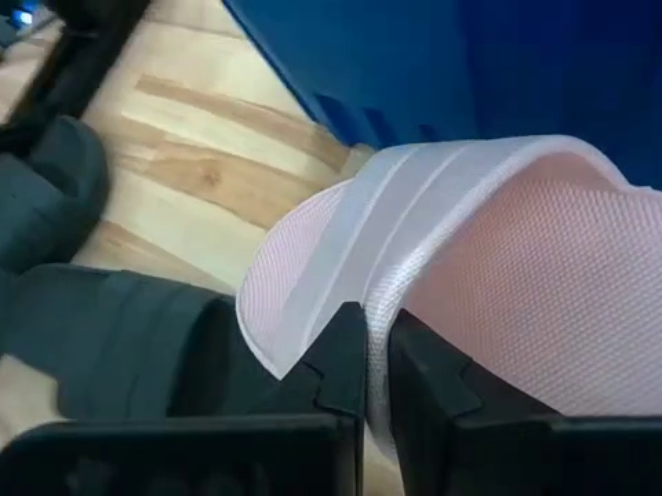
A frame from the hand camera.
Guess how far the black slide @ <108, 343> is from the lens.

Depth: 24.9 cm.

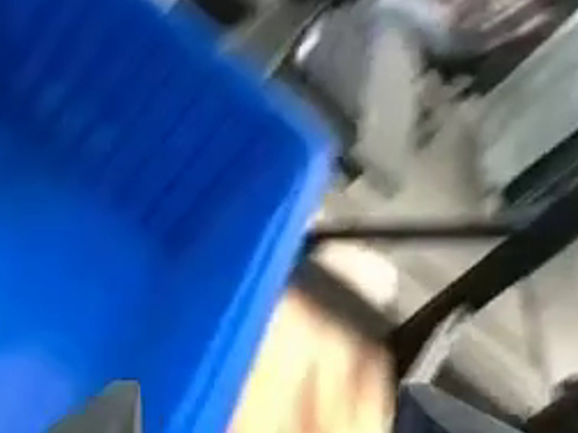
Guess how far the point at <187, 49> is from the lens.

Depth: 54.6 cm.

